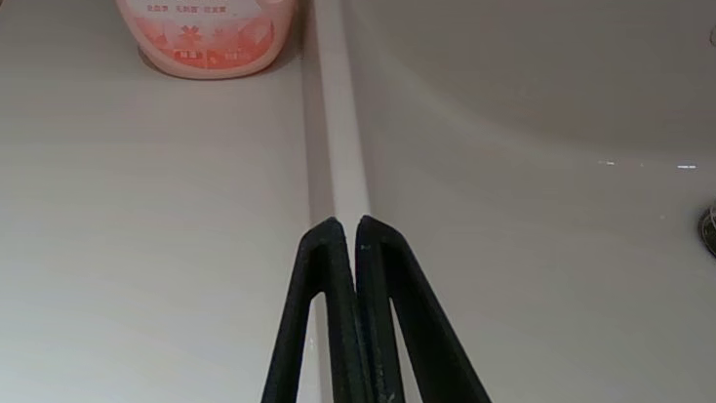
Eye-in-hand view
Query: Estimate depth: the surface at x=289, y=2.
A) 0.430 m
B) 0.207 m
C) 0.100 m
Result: A)
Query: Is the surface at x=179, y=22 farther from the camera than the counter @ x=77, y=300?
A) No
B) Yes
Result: B)
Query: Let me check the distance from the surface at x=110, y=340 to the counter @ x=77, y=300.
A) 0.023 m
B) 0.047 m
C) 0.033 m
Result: C)
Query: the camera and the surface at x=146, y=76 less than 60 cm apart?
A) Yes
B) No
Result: A)
